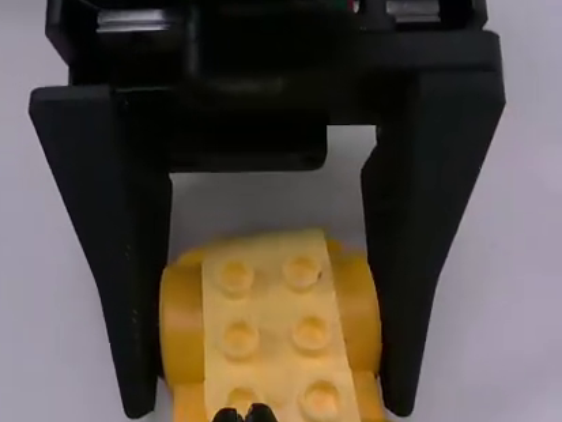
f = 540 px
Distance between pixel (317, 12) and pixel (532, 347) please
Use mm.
116 millimeters
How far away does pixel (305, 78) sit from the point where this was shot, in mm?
116 millimeters
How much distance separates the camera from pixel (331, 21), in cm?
11.6 centimeters
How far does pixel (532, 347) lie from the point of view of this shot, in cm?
16.2 centimeters
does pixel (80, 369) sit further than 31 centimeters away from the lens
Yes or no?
no
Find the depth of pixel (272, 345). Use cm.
11.7 centimeters
